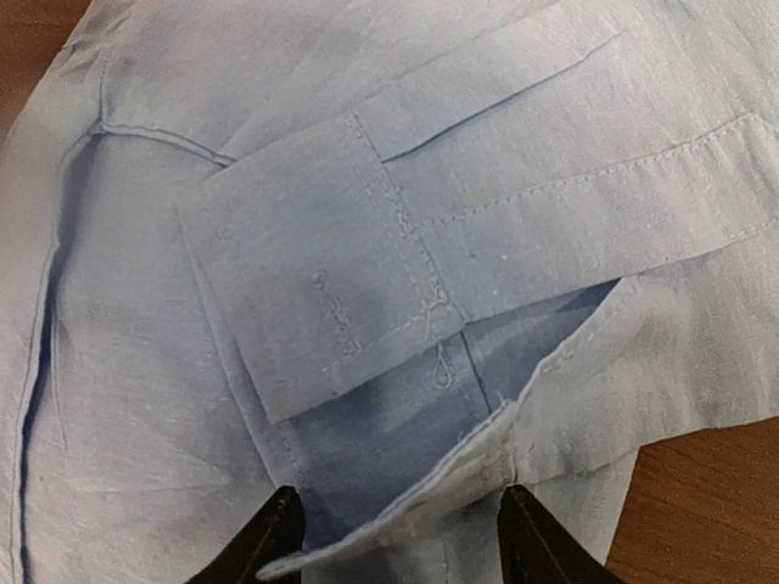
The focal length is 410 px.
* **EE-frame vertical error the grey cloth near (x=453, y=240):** 5.7 cm up
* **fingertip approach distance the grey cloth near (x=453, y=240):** 3.7 cm
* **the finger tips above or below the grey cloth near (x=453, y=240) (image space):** below
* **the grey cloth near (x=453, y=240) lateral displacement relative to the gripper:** 1.3 cm right
